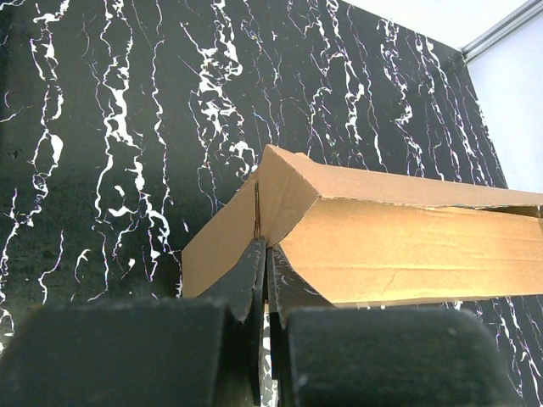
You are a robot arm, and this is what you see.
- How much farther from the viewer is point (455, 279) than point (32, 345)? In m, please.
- 0.199 m
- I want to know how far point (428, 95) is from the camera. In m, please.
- 0.616 m
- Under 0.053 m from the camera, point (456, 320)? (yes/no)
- yes
